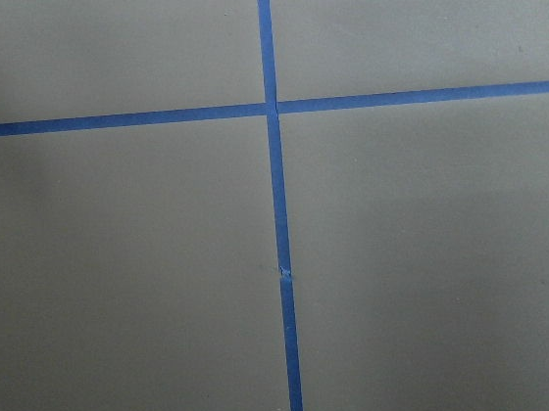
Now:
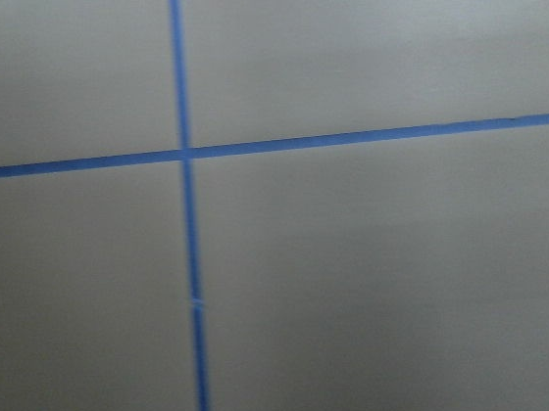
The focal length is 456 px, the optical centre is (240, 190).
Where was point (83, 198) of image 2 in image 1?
[158, 155]
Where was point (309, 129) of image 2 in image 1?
[411, 83]
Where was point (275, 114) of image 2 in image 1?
[374, 65]
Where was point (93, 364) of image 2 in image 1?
[168, 336]
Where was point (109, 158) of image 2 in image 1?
[186, 111]
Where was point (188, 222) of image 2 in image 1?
[274, 184]
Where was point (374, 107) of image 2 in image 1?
[484, 59]
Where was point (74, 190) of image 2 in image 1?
[147, 146]
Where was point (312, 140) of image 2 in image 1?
[414, 95]
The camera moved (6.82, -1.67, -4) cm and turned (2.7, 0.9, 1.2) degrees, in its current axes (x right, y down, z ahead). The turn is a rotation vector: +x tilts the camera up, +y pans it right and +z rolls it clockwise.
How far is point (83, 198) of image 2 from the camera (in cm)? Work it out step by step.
Match in image 1: (158, 155)
Lens distortion: small
Without the rotation = (158, 155) rotated by (-2.7, -0.9, -1.2) degrees = (150, 178)
Disparity in x = 150 - 83 = 67 px
Pixels from centre = 150 - 240 = -90 px
Depth = (focal length · move right - pixels from centre · move ahead) / disparity = (456 · 6.82 - (-90) · (-4)) / 67 = (3109.92 - 360) / 67 = 2749.92 / 67 = 41.0 cm
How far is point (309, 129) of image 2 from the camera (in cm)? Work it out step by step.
Match in image 1: (411, 83)
Lens distortion: small
Without the rotation = (411, 83) rotated by (-2.7, -0.9, -1.2) degrees = (399, 103)
Disparity in x = 399 - 309 = 90 px
Pixels from centre = 399 - 240 = 159 px
Depth = (focal length · move right - pixels from centre · move ahead) / disparity = (456 · 6.82 - 159 · (-4)) / 90 = (3109.92 - (-636)) / 90 = 3745.92 / 90 = 41.6 cm
